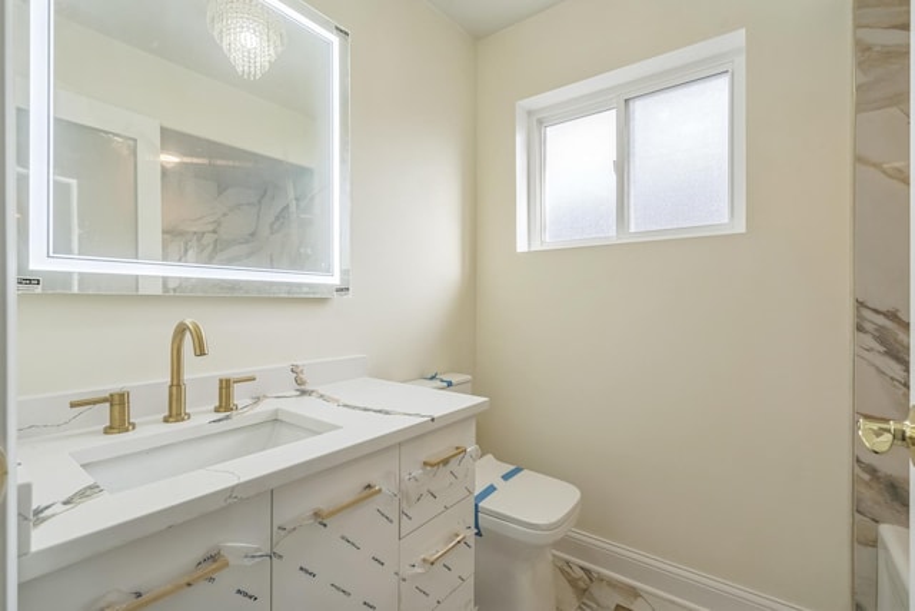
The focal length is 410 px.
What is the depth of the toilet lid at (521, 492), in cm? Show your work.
Endpoints: (475, 478), (575, 514)
Actual size ≈ 38.6 cm
Size in the image = √((575 − 475)² + (514 − 478)²) = 106 px
Depth = focal length × actual size / size in the image = 410 × 38.6 / 106 = 149.3 cm
